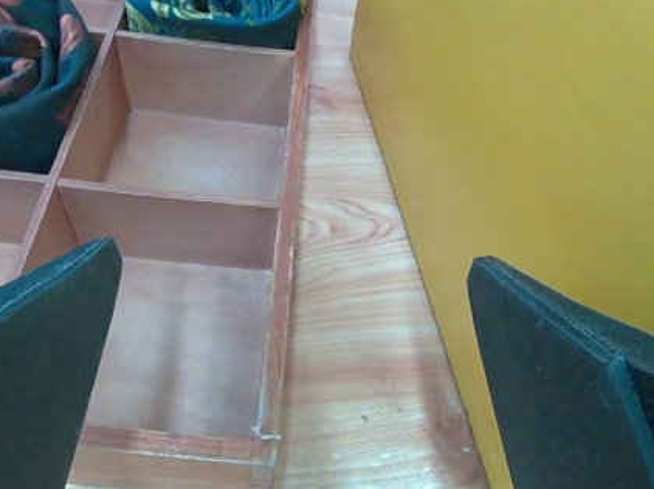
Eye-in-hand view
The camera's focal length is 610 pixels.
### Tell me the gap between the fingertips and the brown divided tray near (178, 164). Use inches. Round it. Answer in a sentence.
The gap from the gripper tips to the brown divided tray is around 6 inches.

